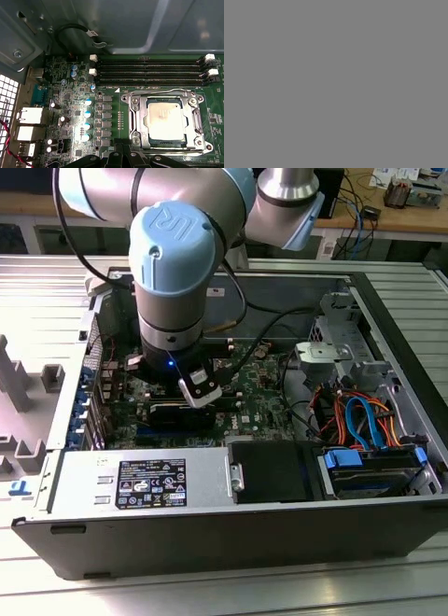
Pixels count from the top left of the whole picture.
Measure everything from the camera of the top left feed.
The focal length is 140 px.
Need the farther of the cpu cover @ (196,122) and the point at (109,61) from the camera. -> The point at (109,61) is farther.
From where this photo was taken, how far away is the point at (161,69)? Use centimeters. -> It's roughly 18.4 cm from the lens.
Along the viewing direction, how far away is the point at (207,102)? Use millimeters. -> Roughly 170 mm from the viewpoint.
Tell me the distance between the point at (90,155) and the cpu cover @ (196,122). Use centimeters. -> Roughly 12.7 cm in a straight line.
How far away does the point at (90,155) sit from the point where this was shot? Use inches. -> It's roughly 4.0 in from the lens.
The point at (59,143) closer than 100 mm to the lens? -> no
